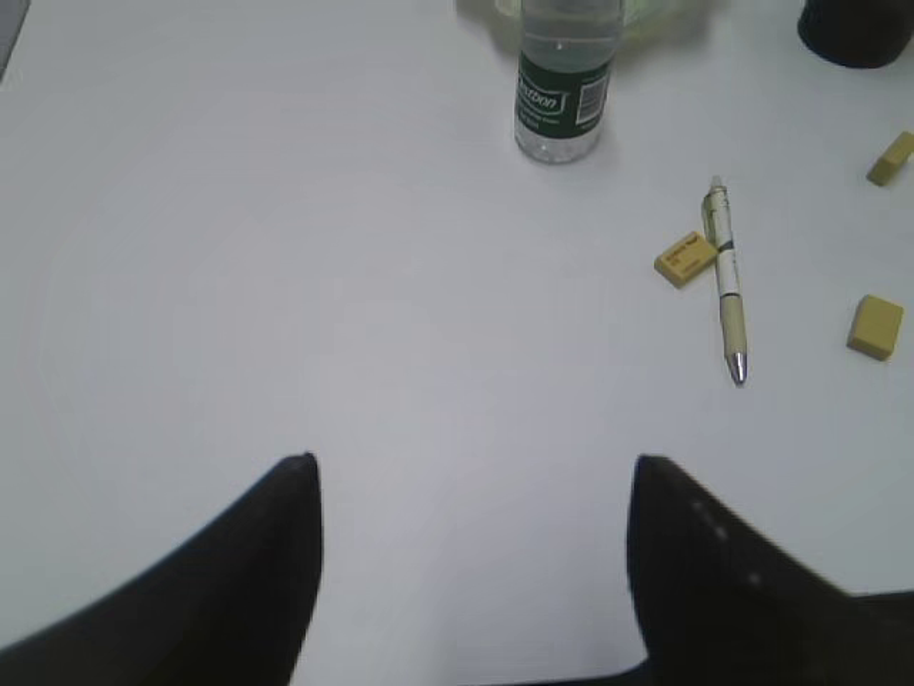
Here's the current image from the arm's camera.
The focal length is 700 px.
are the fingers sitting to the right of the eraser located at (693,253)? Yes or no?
no

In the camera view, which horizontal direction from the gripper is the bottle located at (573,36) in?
right

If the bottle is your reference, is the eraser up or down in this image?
down

